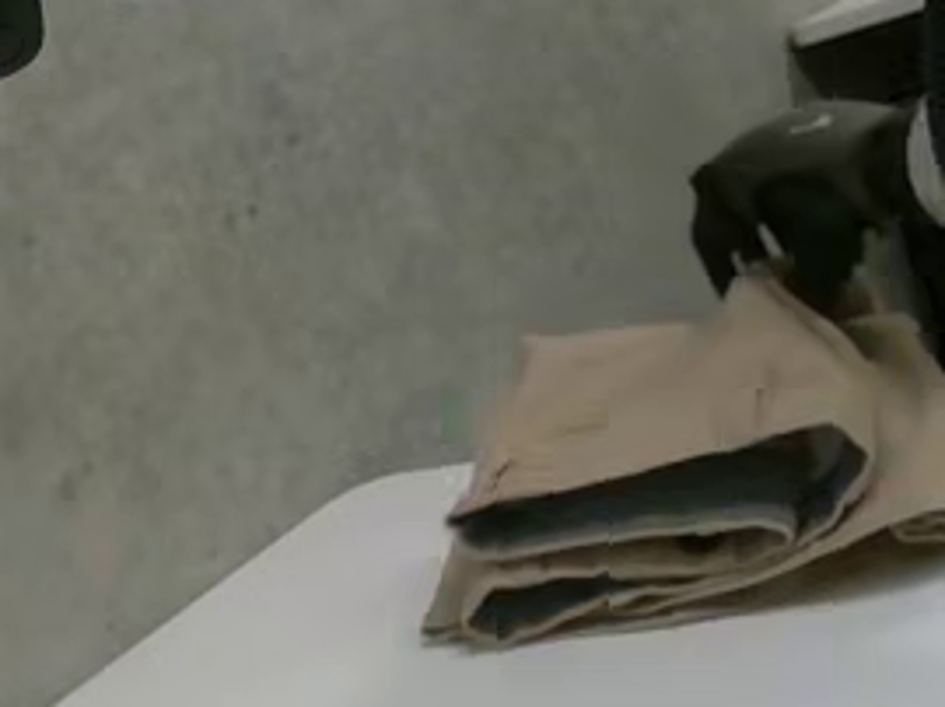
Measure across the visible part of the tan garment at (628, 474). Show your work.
True size ≈ 22.8 cm
Endpoints: (454, 522), (944, 390)
Size in pixels = √((944 - 454)² + (522 - 390)²) = 507 px
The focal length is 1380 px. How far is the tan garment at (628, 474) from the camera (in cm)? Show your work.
Distance from the camera = focal length · true size / size in pixels = 1380 · 22.8 / 507 = 62.1 cm
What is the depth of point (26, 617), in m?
0.789
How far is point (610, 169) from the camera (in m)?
1.328
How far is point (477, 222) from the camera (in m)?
1.160
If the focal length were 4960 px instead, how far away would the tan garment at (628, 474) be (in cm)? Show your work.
Distance from the camera = focal length · true size / size in pixels = 4960 · 22.8 / 507 = 223.1 cm
